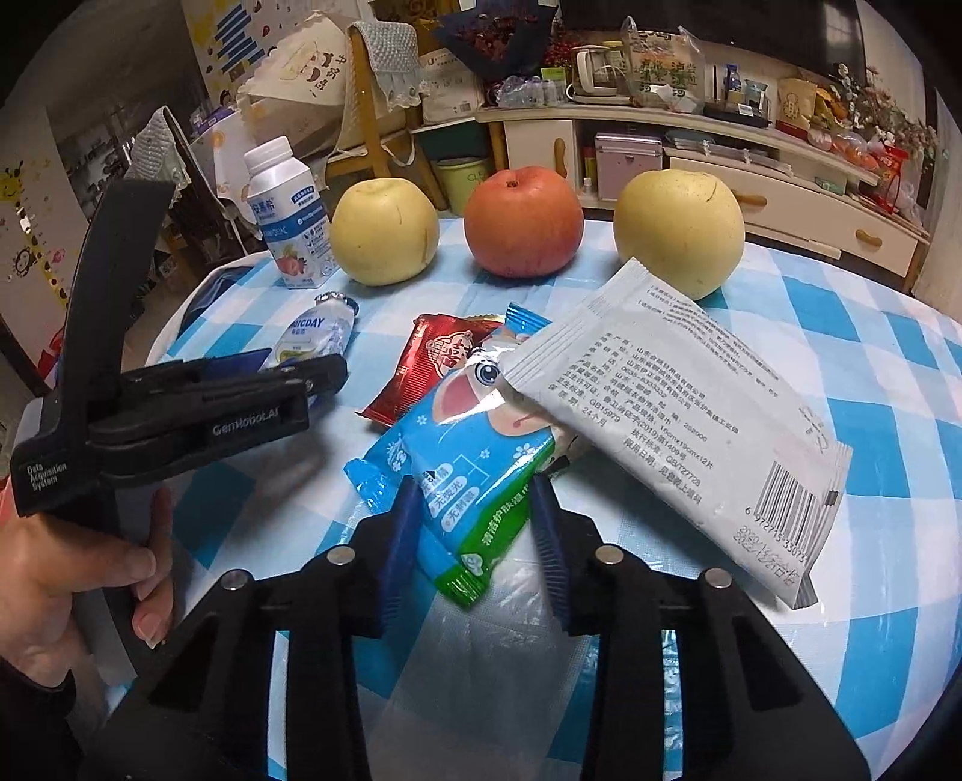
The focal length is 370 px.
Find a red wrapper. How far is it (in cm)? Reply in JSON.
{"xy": [439, 345], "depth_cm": 15.5}
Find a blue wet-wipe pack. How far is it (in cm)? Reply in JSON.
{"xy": [472, 440], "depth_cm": 12.0}
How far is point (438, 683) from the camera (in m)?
0.093
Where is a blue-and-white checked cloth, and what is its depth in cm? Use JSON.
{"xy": [486, 692], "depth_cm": 8.9}
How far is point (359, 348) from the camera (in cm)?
21.3
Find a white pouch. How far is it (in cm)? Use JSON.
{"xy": [636, 370], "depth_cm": 11.0}
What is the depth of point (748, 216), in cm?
83.8
